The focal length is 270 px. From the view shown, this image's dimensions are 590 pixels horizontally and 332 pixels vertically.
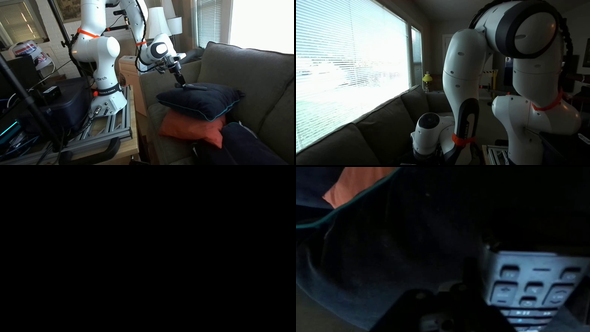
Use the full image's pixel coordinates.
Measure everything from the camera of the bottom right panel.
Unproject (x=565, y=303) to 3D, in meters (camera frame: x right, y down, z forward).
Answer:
(0.066, 0.029, 0.142)

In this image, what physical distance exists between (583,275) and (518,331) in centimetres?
6.1

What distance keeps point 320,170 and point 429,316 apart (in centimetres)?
38.7

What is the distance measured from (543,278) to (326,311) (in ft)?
2.106

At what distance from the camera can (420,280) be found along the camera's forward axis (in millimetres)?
213

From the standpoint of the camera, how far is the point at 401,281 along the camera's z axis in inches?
8.61

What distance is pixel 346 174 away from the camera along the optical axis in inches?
14.83

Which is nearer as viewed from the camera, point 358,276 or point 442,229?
point 442,229

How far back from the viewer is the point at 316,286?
25.3 centimetres

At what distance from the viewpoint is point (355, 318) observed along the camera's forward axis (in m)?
0.263

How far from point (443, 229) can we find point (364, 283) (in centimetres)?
8.4

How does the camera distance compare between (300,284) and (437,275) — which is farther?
(300,284)

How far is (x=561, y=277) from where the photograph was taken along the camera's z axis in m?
0.118

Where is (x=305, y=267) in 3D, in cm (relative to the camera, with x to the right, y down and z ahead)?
(-12.0, 1.5, 25.2)

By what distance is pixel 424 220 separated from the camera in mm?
203

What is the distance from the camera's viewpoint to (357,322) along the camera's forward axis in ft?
0.886

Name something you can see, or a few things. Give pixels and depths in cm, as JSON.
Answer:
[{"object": "remote", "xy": [536, 278], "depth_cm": 11.9}, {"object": "dark pillow", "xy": [392, 240], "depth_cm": 21.3}]
